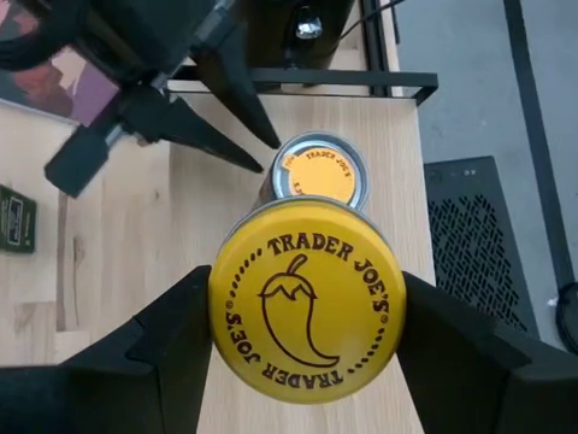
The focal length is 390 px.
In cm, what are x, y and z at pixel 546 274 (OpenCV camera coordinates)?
(85.1, 19.1, 133.3)

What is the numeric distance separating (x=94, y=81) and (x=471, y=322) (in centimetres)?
46.2

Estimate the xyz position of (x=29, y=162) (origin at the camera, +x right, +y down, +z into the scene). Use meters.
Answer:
(-0.280, -0.059, 0.401)

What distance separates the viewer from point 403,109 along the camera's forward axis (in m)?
0.321

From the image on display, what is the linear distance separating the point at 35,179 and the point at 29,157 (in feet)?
0.084

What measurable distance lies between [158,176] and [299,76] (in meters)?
0.219

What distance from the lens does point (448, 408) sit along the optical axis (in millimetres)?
76

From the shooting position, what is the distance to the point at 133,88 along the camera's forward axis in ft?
0.660

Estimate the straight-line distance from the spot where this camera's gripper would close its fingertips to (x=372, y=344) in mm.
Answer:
26

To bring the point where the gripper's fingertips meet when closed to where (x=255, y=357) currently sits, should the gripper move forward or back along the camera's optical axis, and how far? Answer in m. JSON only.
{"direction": "back", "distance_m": 0.017}

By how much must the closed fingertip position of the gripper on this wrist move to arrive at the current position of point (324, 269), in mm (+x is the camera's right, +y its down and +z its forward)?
(4, -8, -22)

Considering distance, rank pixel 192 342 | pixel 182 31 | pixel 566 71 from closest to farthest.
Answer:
pixel 192 342
pixel 182 31
pixel 566 71

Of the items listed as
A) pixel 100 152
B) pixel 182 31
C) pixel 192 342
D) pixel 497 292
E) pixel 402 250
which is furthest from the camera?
pixel 497 292

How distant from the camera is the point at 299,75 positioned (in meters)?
0.274

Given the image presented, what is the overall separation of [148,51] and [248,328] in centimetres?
12.3

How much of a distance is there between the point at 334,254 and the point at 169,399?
0.044 meters

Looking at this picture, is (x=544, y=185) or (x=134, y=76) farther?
(x=544, y=185)

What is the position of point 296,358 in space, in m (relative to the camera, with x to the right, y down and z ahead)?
(0.002, 0.033, 0.092)

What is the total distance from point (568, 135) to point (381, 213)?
1.513 metres

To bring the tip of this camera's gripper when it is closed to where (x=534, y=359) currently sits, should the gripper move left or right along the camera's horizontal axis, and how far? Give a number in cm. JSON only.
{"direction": "right", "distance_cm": 3.4}

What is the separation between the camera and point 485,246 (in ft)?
2.230

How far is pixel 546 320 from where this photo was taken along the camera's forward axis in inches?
51.35

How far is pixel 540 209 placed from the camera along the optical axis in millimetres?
1373

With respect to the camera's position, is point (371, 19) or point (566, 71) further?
point (566, 71)

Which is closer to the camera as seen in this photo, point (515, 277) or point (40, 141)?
point (40, 141)

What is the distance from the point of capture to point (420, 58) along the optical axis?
139.6 centimetres

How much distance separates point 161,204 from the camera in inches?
16.46
